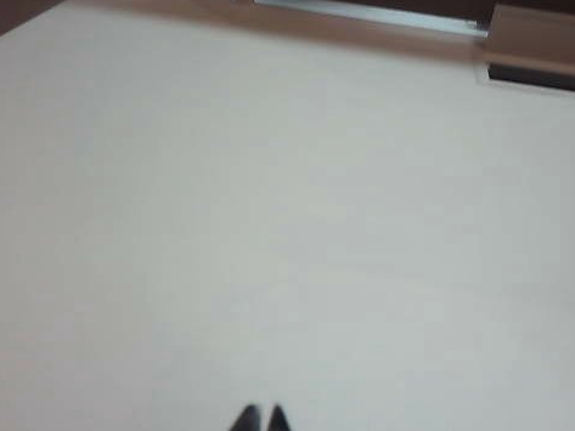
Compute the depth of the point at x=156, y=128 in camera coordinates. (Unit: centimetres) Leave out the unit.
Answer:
47.4
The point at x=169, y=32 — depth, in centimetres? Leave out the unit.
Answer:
65.3
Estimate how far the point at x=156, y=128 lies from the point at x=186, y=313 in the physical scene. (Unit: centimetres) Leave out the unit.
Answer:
21.5
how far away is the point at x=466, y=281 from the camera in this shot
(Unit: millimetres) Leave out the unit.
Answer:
344
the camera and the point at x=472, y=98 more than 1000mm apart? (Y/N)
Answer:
N
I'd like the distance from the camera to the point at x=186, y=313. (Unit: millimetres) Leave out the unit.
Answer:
311
